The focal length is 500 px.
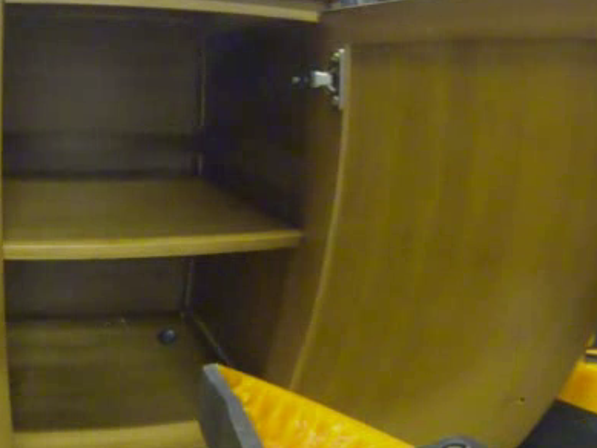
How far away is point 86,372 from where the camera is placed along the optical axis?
0.61 m

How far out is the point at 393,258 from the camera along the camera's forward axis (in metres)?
0.40

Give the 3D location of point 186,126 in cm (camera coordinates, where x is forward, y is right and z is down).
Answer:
(74.0, -17.3, -17.3)

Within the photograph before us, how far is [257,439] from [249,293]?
493 millimetres

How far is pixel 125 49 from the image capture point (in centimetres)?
64.7

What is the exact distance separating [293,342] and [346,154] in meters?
0.22

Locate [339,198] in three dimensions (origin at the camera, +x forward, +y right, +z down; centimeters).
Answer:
(43.5, 3.7, -2.4)

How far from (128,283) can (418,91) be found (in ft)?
1.94

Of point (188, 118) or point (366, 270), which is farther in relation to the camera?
point (188, 118)

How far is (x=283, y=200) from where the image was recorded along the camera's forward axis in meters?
0.52

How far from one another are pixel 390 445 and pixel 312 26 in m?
0.41

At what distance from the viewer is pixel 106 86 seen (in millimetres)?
649

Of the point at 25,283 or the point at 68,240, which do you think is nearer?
the point at 68,240

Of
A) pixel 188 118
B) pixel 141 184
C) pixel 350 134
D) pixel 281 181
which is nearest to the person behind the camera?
pixel 350 134

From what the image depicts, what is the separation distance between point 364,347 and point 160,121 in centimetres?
49.5

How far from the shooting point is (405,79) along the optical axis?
1.183ft

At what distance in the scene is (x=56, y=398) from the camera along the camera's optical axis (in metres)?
0.53

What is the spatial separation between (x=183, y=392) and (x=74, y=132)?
1.477 ft

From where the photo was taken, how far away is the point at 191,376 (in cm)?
65.5

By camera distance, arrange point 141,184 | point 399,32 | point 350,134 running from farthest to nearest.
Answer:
1. point 141,184
2. point 350,134
3. point 399,32

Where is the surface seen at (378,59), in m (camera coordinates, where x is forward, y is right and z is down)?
(0.373, 0.072, -0.140)

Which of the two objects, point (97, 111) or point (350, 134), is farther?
point (97, 111)

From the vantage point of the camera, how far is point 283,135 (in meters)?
0.51
